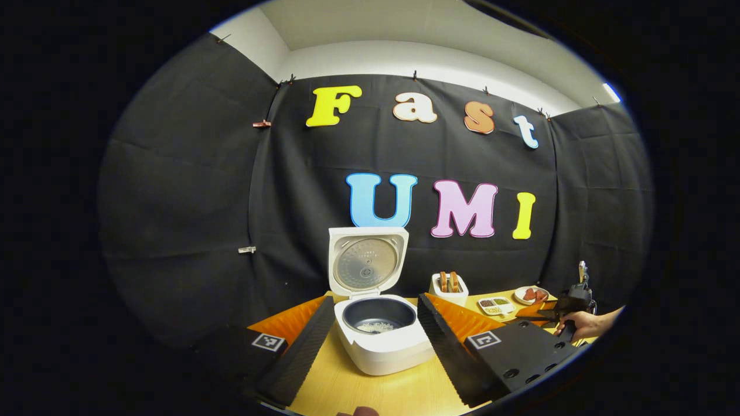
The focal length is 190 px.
- distance from camera to point (379, 351) (cm)?
- Point (379, 351) has a depth from the camera of 25.6 cm.
- Nearer to camera: point (240, 218), or point (296, 127)?
- Comparing point (240, 218) and point (296, 127), the smaller distance from the camera belongs to point (240, 218).
- Please tell me the depth of point (332, 250) as seen from the camera. Give it in cm.
- Measured from the camera, point (332, 250) is 46.4 cm away.
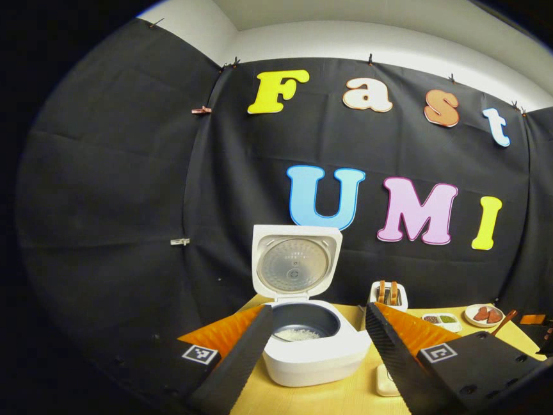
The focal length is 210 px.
- distance from camera to point (166, 143) (cm)?
- Point (166, 143) has a depth from the camera of 79.7 cm.
- Nearer to camera: point (326, 356), or point (228, 113)?
- Comparing point (326, 356) and point (228, 113), the smaller distance from the camera belongs to point (326, 356).
- Please tell me the depth of point (481, 202) as seen from the camera. Give it in cm.
- Measured from the camera, point (481, 202) is 58.0 cm away.
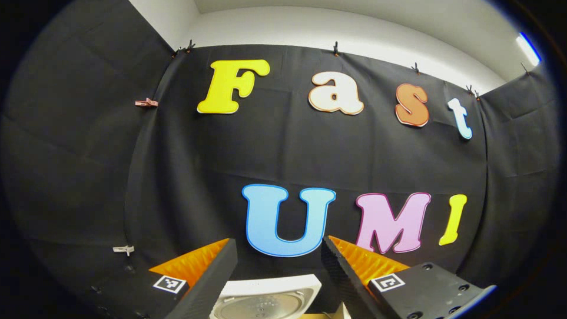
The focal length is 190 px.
- distance from camera to point (244, 80) (cm)?
- Point (244, 80) has a depth from the camera of 73.2 cm.
- Nearer to camera: point (153, 105), or point (112, 133)?
- Comparing point (153, 105) and point (112, 133), the smaller distance from the camera belongs to point (112, 133).
- Please tell me the depth of point (245, 242) as seen from the camera. Give it in cm.
- Measured from the camera, point (245, 242) is 60.5 cm away.
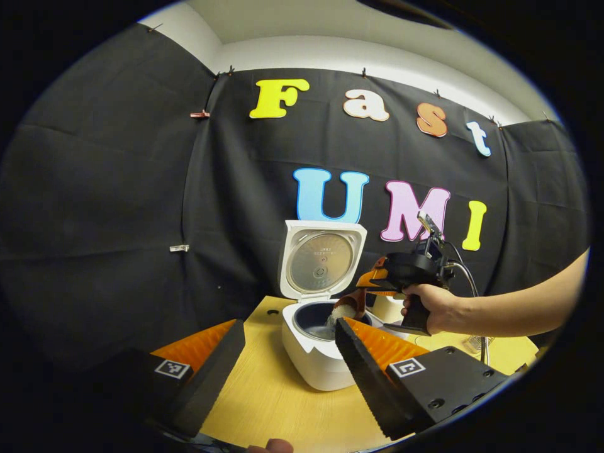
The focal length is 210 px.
- distance from camera to point (387, 138) (cm)?
- Point (387, 138) has a depth from the camera of 81.3 cm.
- Nearer to camera: point (130, 205), or point (301, 114)?
- Comparing point (130, 205) and point (301, 114), the smaller distance from the camera belongs to point (130, 205).
- Please tell me the depth of point (240, 184) as seen from the camera. Give it in cm.
- Measured from the camera, point (240, 184) is 84.7 cm away.
